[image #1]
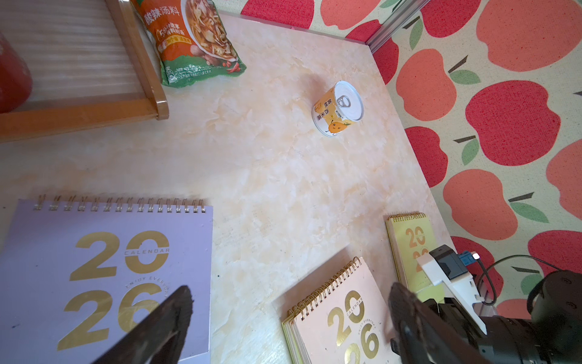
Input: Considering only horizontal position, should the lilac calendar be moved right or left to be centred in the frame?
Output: Right.
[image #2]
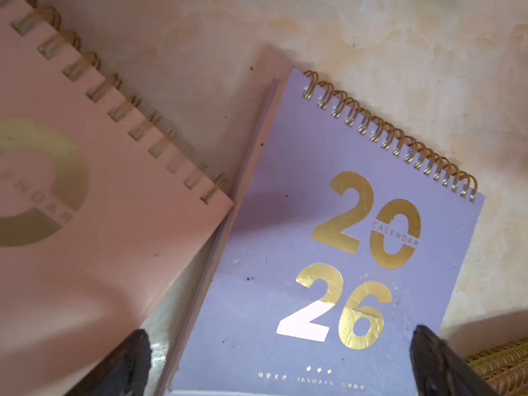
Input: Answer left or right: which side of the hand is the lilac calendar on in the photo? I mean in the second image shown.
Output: Right.
